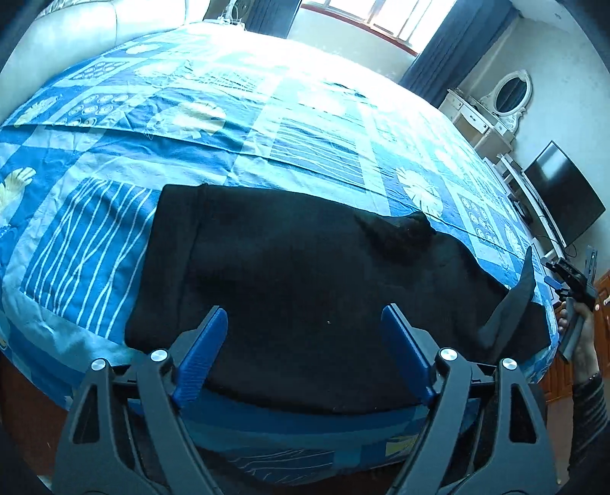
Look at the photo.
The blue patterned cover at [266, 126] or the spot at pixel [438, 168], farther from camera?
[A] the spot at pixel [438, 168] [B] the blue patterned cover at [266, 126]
[A] the spot at pixel [438, 168]

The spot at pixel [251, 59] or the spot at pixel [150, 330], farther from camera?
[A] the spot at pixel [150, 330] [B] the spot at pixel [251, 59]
[B] the spot at pixel [251, 59]

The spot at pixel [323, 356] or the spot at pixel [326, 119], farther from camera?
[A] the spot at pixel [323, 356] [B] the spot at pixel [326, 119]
[B] the spot at pixel [326, 119]

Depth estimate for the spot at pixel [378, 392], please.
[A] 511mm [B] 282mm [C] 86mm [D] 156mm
[D] 156mm

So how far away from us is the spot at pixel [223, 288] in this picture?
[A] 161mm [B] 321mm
[A] 161mm

